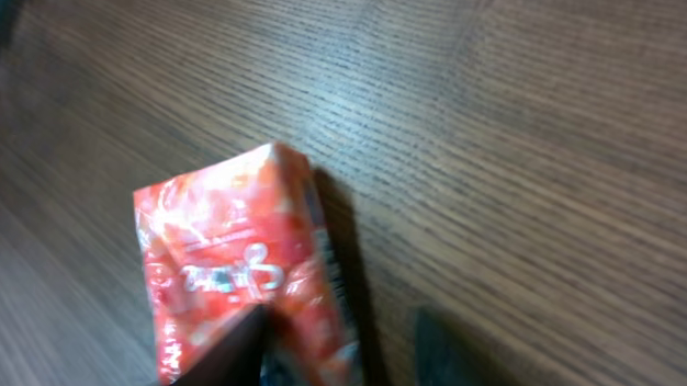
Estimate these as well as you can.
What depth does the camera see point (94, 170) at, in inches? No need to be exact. Roughly 7 inches.
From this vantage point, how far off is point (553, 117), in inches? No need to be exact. Roughly 4 inches.
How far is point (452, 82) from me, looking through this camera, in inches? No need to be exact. Roughly 4 inches.
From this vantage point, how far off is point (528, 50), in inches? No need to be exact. Roughly 4 inches.
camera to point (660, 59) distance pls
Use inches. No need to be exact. Roughly 4 inches.
